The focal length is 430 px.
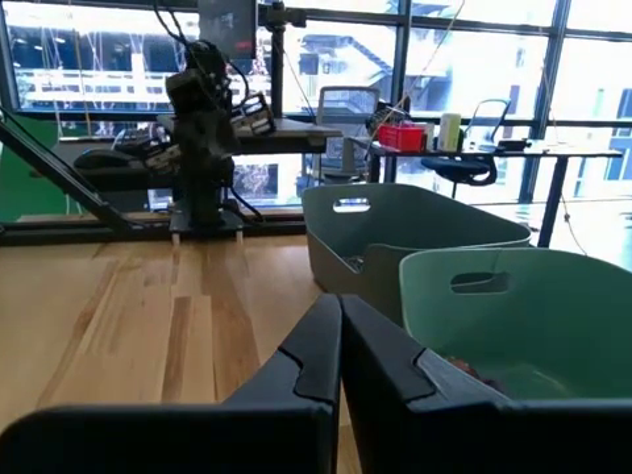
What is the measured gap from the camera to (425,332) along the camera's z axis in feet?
1.246

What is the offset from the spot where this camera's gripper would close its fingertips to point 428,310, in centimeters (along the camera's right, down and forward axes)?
(9.1, 4.6, 26.7)

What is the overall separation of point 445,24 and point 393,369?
4.420m

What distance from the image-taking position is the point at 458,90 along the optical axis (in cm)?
408.0

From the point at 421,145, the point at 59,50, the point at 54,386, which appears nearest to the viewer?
the point at 54,386

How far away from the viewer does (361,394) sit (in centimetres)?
8.2

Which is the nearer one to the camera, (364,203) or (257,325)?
(257,325)

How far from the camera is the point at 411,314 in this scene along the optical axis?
1.159 feet

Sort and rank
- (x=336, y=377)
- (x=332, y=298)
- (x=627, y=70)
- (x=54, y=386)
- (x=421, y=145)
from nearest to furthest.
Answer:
(x=336, y=377), (x=332, y=298), (x=54, y=386), (x=421, y=145), (x=627, y=70)

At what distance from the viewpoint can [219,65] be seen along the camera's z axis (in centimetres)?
60.0

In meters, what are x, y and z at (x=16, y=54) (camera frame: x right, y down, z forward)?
(-2.232, -1.359, 3.077)

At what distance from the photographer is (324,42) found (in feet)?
11.932

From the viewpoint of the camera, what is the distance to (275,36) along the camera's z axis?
1396 millimetres

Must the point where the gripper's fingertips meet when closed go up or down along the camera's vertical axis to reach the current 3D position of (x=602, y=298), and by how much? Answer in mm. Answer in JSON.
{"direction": "down", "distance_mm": 32}

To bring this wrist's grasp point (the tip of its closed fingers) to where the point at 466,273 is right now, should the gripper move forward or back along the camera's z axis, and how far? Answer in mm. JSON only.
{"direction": "forward", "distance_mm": 284}

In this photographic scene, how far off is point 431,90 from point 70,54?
306.7cm

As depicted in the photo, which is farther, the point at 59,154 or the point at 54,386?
the point at 59,154

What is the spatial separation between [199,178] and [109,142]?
2.463 feet

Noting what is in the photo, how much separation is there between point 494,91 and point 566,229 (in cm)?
148.5

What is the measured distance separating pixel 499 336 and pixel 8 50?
12.792ft

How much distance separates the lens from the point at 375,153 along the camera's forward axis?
2532 millimetres

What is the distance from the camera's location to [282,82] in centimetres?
155.4

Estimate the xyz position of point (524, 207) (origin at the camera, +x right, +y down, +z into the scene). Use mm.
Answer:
(1960, -278, 4056)

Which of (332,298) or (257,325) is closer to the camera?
(332,298)

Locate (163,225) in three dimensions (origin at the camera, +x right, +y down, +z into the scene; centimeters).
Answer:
(-26.5, -2.0, 73.4)

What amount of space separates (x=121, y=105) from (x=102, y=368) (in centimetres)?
344.2

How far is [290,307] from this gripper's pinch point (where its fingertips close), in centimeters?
41.9
